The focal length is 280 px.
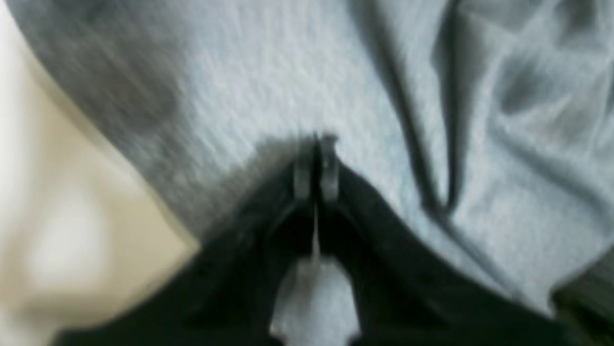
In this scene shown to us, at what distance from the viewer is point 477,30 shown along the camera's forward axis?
115 millimetres

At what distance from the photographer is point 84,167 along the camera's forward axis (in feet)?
0.319

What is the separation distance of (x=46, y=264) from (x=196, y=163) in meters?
0.064

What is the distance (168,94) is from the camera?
0.097 m

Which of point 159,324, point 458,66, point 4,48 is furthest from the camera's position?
point 458,66

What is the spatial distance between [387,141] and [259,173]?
56mm

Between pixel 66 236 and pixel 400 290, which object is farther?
pixel 66 236

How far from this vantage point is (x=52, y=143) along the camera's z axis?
93mm

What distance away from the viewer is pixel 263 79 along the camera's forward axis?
10.5 cm

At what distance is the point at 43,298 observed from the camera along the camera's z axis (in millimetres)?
106

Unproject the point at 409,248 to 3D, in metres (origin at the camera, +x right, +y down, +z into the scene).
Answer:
(0.023, 0.017, 0.063)

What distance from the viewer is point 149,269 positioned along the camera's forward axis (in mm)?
111

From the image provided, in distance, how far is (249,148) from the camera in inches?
4.27

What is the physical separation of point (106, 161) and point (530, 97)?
0.180 metres

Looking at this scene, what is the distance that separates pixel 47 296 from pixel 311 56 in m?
0.133

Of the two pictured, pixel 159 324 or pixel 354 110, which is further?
pixel 354 110

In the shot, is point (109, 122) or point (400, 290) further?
point (109, 122)

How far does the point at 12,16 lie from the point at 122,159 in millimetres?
48

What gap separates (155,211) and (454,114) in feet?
0.425

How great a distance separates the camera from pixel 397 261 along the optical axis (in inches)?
2.35

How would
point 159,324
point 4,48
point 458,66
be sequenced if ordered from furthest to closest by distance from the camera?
point 458,66
point 4,48
point 159,324

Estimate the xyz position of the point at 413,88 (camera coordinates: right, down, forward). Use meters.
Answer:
(0.044, -0.035, 0.115)

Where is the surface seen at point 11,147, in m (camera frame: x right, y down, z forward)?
(-0.092, -0.008, 0.090)
